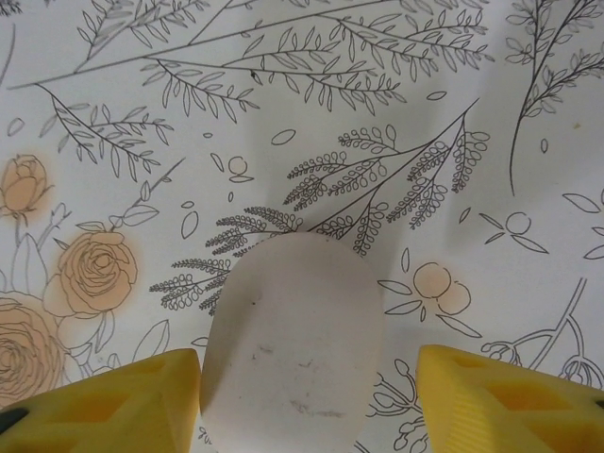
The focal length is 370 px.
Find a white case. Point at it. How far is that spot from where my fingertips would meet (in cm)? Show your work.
Where the fingertips would meet: pixel (309, 366), depth: about 9.3 cm
White case: pixel (293, 330), depth: about 8.1 cm
Ahead = object depth - fingertip depth = 8.1 - 9.3 = -1.2 cm
Right of the fingertips: about -0.4 cm
Down from the fingertips: about -1.3 cm
Total distance = sqrt(ahead^2 + right^2 + down^2) = sqrt((-1.2)^2 + (-0.4)^2 + (-1.3)^2) = 1.8 cm
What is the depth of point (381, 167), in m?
0.109
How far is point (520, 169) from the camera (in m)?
0.105
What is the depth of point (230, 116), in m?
0.115
